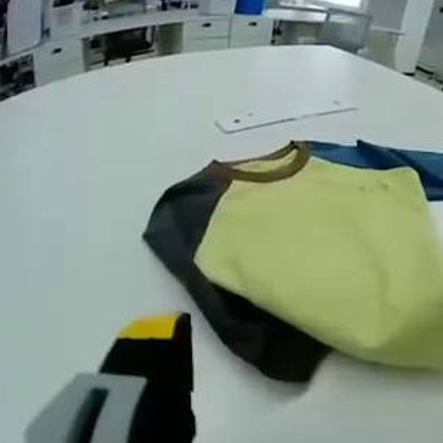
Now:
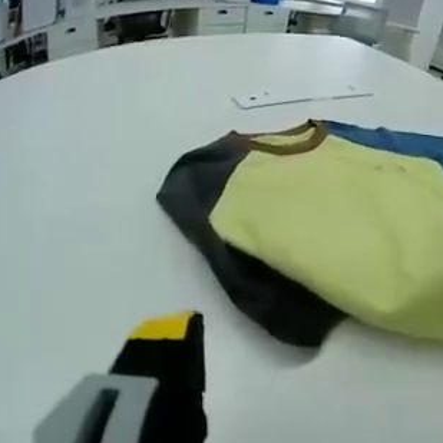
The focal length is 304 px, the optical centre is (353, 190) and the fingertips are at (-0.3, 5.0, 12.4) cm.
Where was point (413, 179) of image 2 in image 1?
[396, 199]
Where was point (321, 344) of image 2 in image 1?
[311, 379]
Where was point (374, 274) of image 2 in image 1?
[360, 307]
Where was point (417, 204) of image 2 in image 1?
[401, 226]
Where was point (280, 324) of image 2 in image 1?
[269, 362]
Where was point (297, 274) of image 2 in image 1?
[283, 312]
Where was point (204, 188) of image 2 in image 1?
[188, 225]
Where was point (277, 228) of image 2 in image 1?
[261, 263]
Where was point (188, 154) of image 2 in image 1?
[171, 188]
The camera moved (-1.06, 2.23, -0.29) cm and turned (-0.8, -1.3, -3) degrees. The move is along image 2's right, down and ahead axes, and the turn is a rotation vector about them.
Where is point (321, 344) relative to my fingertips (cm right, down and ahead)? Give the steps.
In image 1: (311, 379)
Lens distortion: too large to triangulate
Estimated depth: about 18.6 cm
Right of the camera: about -2.1 cm
Down from the camera: about 10.4 cm
Offset = (right, down, depth) - fingertips = (-2.1, 10.4, 18.6) - (-0.3, 5.0, 12.4) = (-1.8, 5.4, 6.2) cm
If I closed now, would that point be between the fingertips? no
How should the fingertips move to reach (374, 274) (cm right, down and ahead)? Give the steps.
In image 1: (360, 307)
Lens distortion: too large to triangulate
Estimated depth: about 21.0 cm
Right of the camera: about 1.5 cm
Down from the camera: about 6.0 cm
Offset = (right, down, depth) - fingertips = (1.5, 6.0, 21.0) - (-0.3, 5.0, 12.4) = (1.8, 1.0, 8.6) cm
If I closed now, would that point be between the fingertips? no
